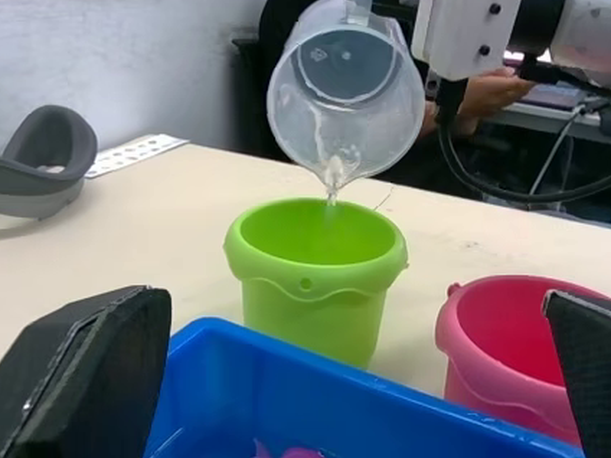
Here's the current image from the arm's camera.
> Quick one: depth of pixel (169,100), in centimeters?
97.0
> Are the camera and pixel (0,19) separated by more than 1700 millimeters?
no
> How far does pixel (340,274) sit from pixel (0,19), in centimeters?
58.1
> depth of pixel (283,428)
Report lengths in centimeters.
28.5
